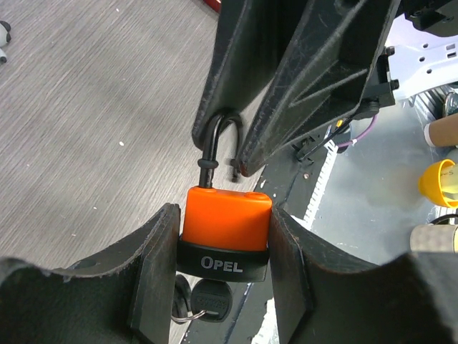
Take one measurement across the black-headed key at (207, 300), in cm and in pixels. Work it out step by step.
Physical size ≈ 2.0 cm
Endpoints: (190, 298), (232, 304)
Size in the image = √((232 − 190)² + (304 − 298)²) = 42 px
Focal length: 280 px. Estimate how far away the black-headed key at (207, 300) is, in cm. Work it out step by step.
Distance from the camera = focal length × physical size ÷ size in the image = 280 × 2.0 ÷ 42 = 13.3 cm
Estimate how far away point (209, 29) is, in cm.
42.2
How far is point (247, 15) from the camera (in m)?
0.126
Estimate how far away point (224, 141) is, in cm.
41.0
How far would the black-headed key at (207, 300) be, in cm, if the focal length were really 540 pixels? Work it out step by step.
Distance from the camera = focal length × physical size ÷ size in the image = 540 × 2.0 ÷ 42 = 25.7 cm
